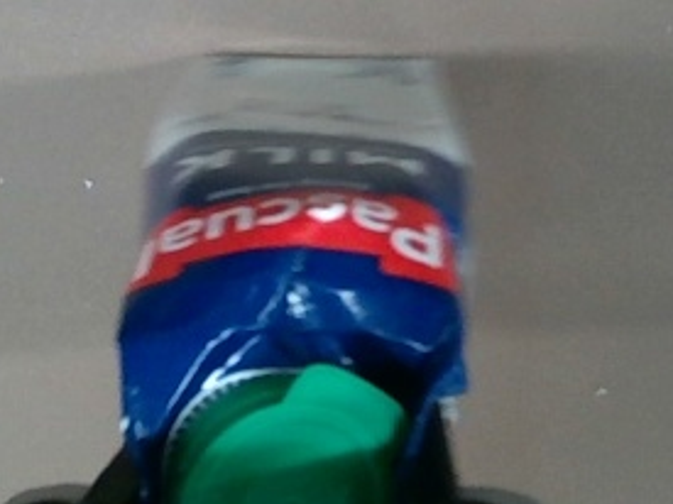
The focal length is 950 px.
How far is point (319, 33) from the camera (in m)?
0.305
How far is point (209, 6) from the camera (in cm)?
30.3
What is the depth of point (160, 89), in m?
0.311
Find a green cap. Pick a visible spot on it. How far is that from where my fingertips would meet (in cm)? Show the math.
Where the fingertips would meet: pixel (293, 484), depth ~ 16.4 cm
Green cap: pixel (282, 468), depth ~ 12.5 cm
Forward = object depth - fingertip depth = 12.5 - 16.4 = -3.9 cm
Right of the fingertips ~ 0.1 cm
Down from the fingertips ~ -1.7 cm
Straight-line distance = sqrt(forward**2 + right**2 + down**2) = sqrt((-3.9)**2 + 0.1**2 + (-1.7)**2) = 4.3 cm
